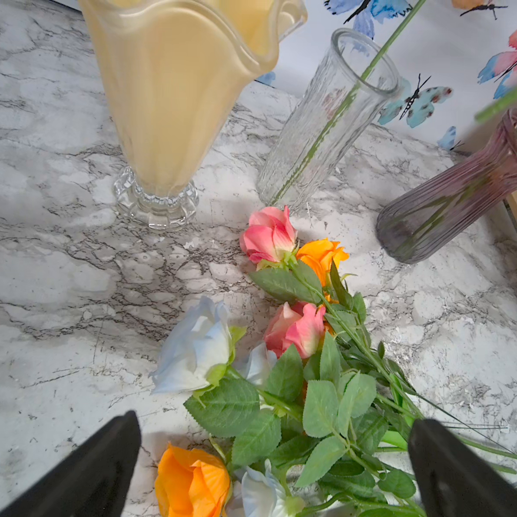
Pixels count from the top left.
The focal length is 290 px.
Would a gripper entering from the left border of the photo reach the purple vase at pixel (x=470, y=185) sooner than one entering from the right border? Format: JSON
=> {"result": "no"}
If the purple vase at pixel (x=470, y=185) and the yellow ruffled vase at pixel (x=177, y=98) got mixed up and traded places, where would the yellow ruffled vase at pixel (x=177, y=98) sit relative to the purple vase at pixel (x=470, y=185) afterward, left or right? Format: JSON
=> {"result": "right"}
